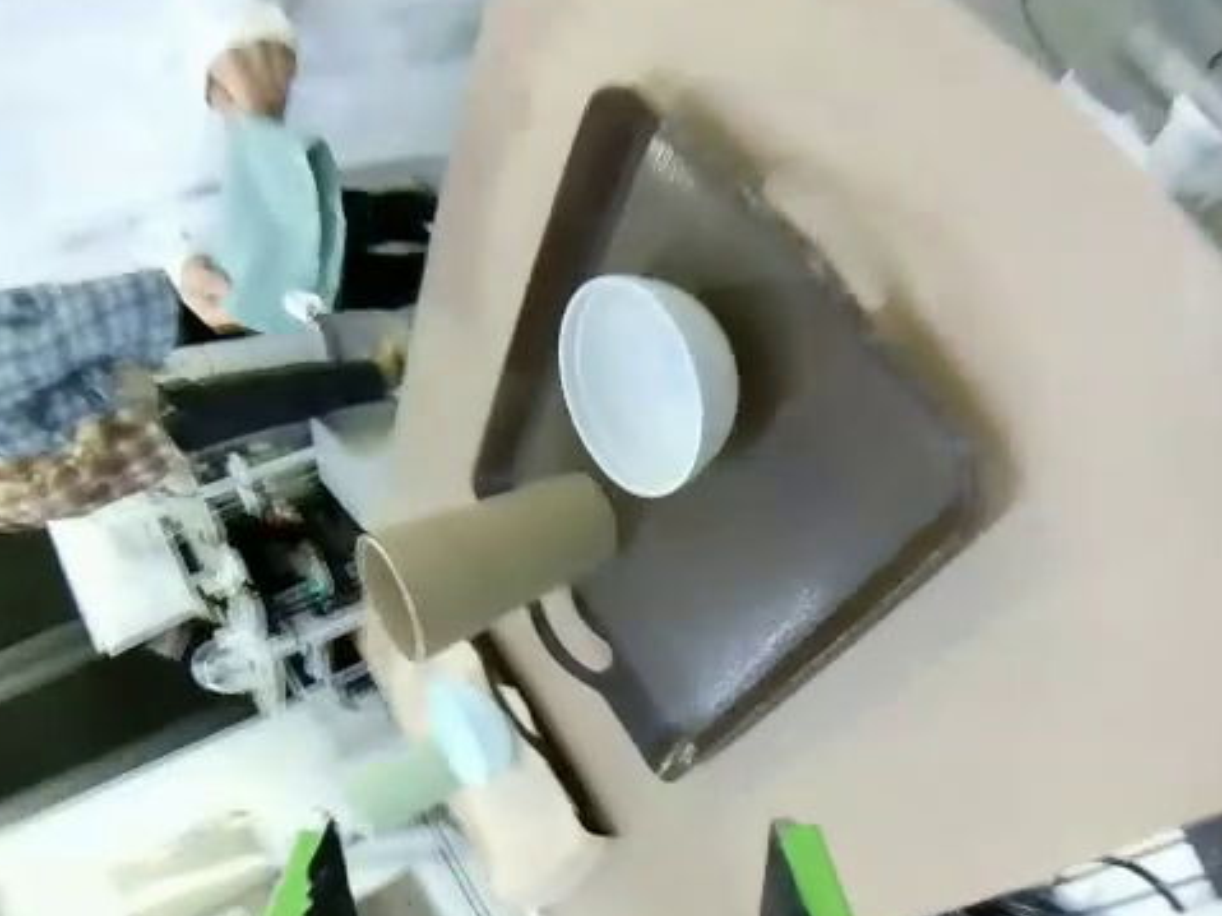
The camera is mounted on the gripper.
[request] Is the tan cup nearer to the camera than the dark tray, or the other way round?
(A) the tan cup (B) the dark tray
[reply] B
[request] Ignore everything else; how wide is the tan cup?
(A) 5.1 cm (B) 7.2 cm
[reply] B
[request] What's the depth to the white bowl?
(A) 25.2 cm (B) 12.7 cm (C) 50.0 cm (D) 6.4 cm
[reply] C
